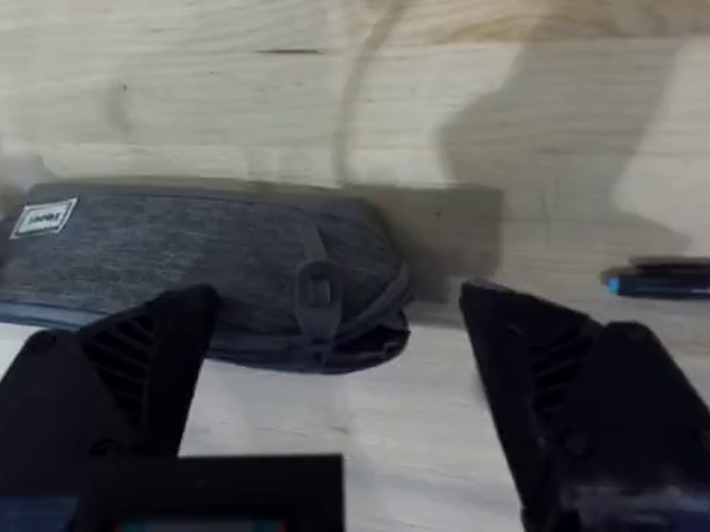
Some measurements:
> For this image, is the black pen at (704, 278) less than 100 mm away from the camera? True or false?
false
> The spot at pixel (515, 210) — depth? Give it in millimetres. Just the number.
251
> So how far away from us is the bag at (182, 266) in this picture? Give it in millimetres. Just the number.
228
